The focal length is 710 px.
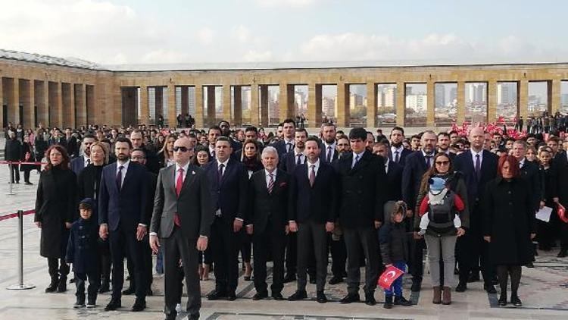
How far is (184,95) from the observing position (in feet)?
182

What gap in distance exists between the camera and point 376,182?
322 inches

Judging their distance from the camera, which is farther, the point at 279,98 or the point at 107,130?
the point at 279,98

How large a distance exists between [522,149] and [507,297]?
3.29 meters

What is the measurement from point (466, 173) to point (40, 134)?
19.9 m

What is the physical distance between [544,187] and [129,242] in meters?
6.97

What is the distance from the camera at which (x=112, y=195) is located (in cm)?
796

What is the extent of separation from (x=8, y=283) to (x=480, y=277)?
624cm

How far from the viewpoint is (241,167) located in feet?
28.3

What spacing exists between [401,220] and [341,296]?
4.29 ft

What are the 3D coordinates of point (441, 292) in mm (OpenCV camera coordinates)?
(1904, 1593, 8523)

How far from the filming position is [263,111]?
53531 mm

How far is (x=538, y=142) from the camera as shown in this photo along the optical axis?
45.5ft

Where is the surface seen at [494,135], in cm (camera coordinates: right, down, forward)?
(483, -56, 1619)

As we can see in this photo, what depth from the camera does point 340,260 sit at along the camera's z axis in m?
9.50

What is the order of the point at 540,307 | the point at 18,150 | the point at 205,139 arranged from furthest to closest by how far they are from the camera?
the point at 18,150
the point at 205,139
the point at 540,307

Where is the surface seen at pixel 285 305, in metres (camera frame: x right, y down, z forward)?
(0.02, 1.66, 8.06)

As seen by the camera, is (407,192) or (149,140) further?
(149,140)

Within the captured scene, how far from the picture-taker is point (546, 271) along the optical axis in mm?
10000

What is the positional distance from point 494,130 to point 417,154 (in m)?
13.4

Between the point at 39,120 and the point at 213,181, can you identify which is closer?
the point at 213,181

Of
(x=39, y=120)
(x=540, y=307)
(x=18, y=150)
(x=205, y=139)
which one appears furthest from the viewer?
(x=39, y=120)

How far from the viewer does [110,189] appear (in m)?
7.96
